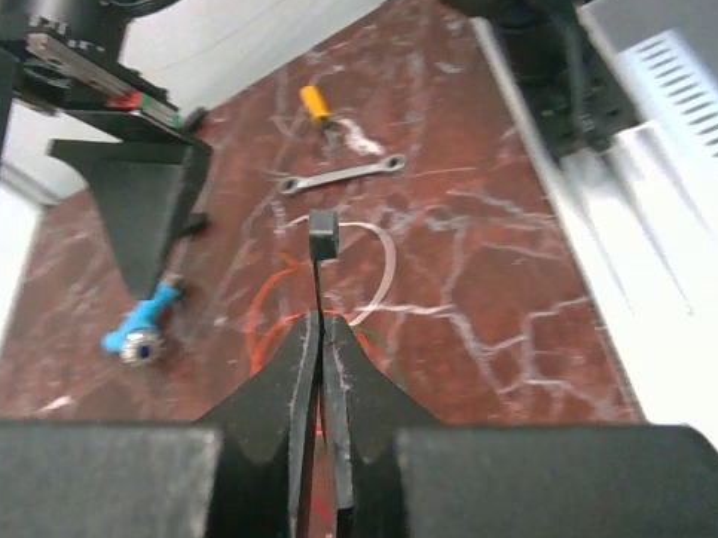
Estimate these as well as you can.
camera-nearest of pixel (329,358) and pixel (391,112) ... Pixel (329,358)
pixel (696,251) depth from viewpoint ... 35.7 centimetres
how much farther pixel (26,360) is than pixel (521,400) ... 32.5 centimetres
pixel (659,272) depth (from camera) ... 36.4 centimetres
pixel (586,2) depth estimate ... 49.5 centimetres
